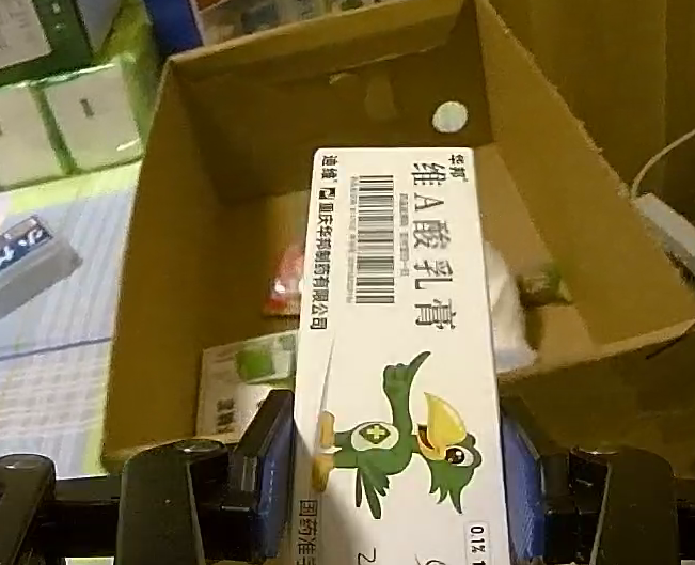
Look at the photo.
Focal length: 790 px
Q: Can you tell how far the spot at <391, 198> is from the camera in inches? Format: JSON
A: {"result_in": 6.6}
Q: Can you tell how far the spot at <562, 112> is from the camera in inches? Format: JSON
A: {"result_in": 14.8}
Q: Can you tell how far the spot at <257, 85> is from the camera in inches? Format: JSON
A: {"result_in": 21.1}
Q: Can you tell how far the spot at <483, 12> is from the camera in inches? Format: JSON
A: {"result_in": 19.4}
